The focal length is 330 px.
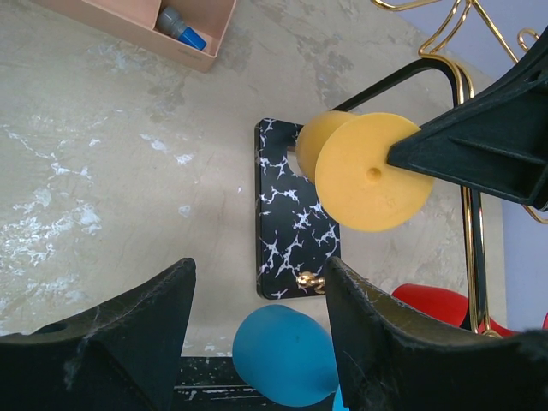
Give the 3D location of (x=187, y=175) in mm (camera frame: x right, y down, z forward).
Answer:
(-122, -43, 443)

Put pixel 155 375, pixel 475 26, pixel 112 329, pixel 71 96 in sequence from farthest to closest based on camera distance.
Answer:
1. pixel 475 26
2. pixel 71 96
3. pixel 155 375
4. pixel 112 329

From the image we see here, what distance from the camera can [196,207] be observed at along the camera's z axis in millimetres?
443

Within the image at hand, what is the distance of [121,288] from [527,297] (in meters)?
0.865

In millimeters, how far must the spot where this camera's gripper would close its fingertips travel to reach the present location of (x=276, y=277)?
325

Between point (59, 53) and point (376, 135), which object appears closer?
point (376, 135)

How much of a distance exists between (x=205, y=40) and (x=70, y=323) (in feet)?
1.561

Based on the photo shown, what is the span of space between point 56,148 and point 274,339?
32.1 cm

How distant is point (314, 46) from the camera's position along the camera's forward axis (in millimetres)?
589

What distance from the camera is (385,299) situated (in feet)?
0.314

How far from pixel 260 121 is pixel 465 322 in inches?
14.30

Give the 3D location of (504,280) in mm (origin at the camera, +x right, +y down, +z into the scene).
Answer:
(555, 176, 807)

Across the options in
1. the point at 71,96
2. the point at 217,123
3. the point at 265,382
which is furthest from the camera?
the point at 217,123

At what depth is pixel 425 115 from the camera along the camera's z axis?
72.0 centimetres

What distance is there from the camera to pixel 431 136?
0.632ft

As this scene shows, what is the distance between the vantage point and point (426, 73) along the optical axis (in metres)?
0.746

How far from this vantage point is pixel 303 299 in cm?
50.4

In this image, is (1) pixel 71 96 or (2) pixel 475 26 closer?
(1) pixel 71 96

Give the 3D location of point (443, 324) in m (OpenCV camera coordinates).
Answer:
(0.039, 0.027, 0.077)

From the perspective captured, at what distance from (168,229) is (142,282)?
7.0 centimetres

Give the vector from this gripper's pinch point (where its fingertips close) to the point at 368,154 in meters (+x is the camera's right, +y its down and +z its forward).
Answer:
(0.064, -0.058, 0.056)

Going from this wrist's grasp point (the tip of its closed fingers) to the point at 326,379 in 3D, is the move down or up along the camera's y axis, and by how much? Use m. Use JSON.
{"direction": "down", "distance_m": 0.107}

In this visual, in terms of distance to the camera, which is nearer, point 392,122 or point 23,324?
point 392,122

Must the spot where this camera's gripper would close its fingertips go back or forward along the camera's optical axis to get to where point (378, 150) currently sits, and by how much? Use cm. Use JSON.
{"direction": "forward", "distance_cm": 5.5}

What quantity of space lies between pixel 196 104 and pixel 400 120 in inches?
13.29

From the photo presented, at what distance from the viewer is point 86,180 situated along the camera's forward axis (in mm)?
384

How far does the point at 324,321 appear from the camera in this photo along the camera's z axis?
518 mm
